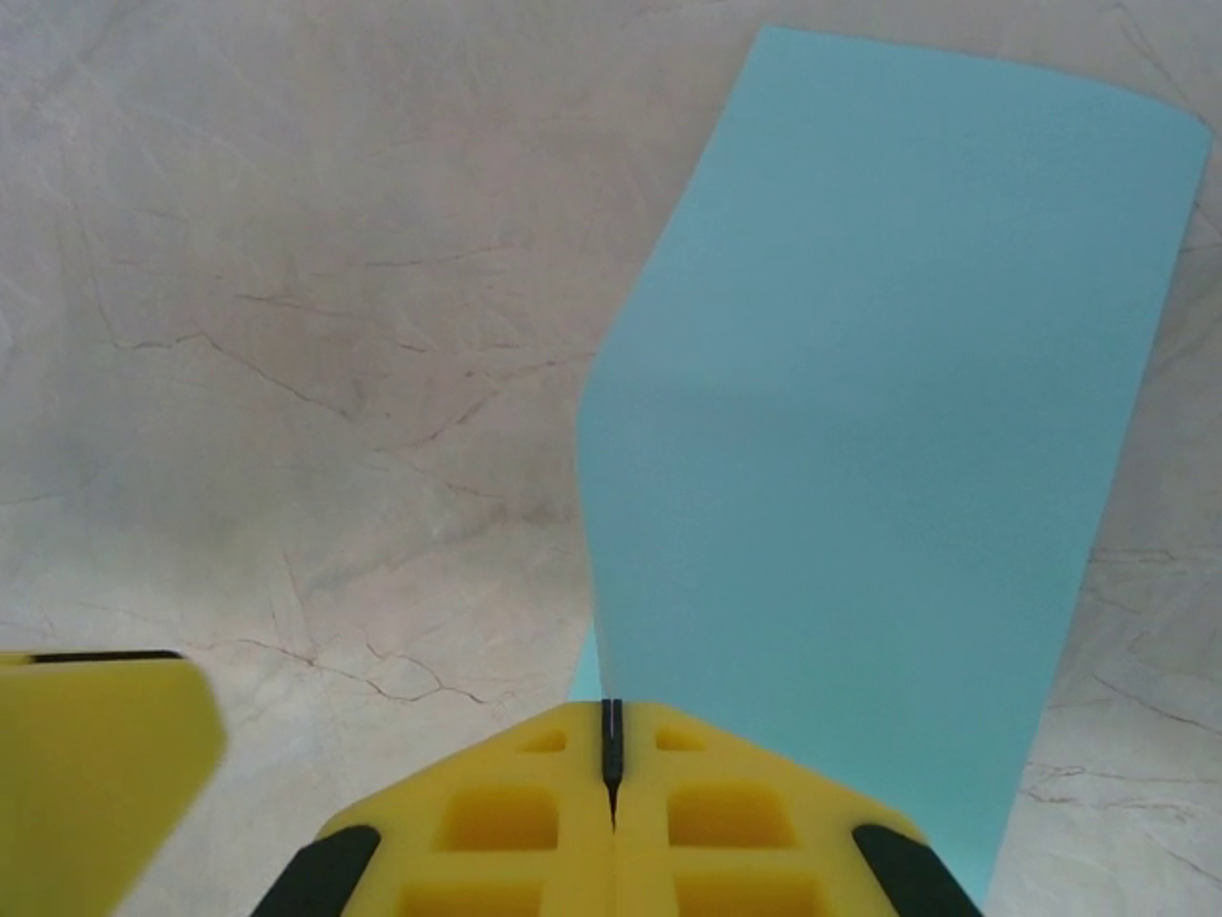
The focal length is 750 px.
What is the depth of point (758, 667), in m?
0.163
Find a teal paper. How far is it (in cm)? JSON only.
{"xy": [867, 373], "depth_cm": 16.0}
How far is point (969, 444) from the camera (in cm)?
15.3
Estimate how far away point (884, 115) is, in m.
0.163
